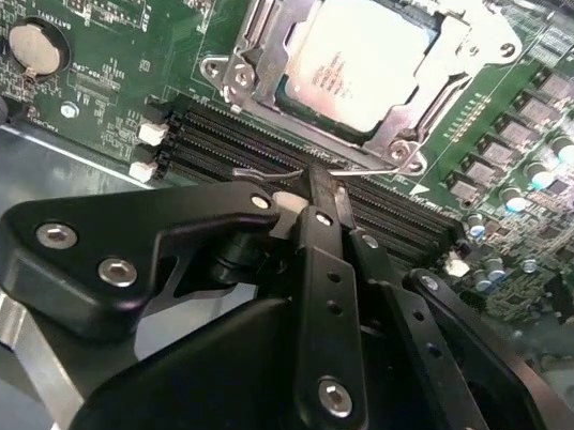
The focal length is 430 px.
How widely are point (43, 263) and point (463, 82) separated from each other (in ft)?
0.484

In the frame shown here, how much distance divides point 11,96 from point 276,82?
0.122 metres

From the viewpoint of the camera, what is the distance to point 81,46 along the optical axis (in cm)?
16.9

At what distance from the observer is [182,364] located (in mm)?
65

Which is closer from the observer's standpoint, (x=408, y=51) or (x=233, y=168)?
(x=408, y=51)

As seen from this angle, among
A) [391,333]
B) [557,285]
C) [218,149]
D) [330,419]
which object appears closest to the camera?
[330,419]

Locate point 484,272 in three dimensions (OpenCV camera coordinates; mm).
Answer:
(101, 29, 215)

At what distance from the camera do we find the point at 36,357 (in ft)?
0.222

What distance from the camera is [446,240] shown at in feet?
0.657

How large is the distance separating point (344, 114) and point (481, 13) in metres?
0.058

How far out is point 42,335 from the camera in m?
0.066

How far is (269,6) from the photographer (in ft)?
0.477

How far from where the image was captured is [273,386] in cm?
6.8

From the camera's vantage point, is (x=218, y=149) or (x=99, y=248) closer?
(x=99, y=248)

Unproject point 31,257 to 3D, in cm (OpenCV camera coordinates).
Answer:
(-3.9, 0.6, 6.5)

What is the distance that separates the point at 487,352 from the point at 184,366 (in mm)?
72

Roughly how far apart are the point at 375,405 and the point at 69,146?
0.182m

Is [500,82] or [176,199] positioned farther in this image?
[500,82]

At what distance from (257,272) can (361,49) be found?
89 mm

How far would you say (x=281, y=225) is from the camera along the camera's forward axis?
0.116 meters

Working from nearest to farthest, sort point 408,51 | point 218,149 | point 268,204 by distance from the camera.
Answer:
point 268,204
point 408,51
point 218,149

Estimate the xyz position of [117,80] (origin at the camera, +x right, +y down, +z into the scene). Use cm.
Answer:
(-7.1, -5.6, 17.6)

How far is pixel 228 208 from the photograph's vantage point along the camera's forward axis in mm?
102
